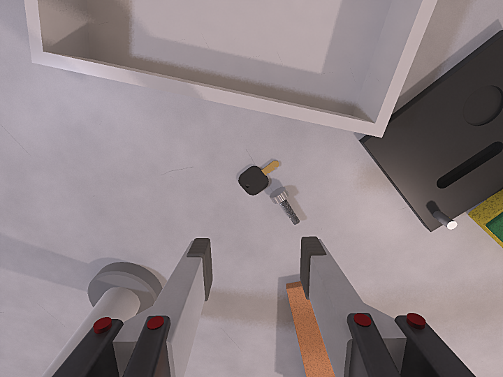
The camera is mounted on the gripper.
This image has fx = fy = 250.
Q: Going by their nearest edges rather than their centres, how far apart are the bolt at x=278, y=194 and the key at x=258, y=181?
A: 8 millimetres
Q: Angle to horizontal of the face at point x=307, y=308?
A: 20°
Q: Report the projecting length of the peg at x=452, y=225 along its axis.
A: 22 millimetres
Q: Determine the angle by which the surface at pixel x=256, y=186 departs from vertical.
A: 90°
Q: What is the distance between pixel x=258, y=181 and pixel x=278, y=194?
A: 26 millimetres
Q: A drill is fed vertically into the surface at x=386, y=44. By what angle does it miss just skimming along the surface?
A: 0°
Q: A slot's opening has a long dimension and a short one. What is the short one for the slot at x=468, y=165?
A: 13 millimetres
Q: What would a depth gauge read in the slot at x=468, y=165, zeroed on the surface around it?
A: 9 millimetres
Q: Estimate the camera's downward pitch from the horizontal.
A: 68°
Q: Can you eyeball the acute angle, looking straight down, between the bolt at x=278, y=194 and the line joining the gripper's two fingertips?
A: 59°
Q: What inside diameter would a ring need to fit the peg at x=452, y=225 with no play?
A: 9 millimetres
